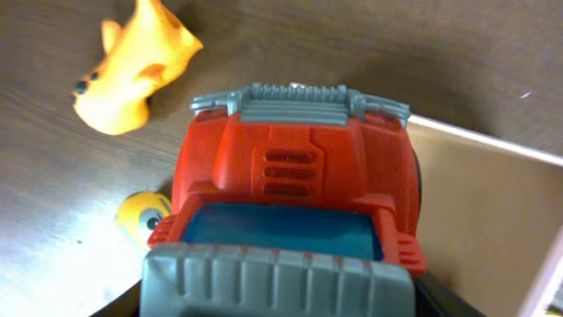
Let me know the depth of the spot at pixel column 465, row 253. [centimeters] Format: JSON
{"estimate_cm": 26.8}
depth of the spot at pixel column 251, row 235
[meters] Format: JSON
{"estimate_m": 0.062}
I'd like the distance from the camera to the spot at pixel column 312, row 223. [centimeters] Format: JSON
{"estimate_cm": 6.5}
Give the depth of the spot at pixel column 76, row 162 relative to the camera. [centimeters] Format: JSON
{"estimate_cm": 35.7}
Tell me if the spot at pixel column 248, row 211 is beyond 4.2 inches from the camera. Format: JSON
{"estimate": false}
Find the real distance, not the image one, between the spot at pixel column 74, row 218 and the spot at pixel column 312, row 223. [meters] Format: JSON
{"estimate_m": 0.412}
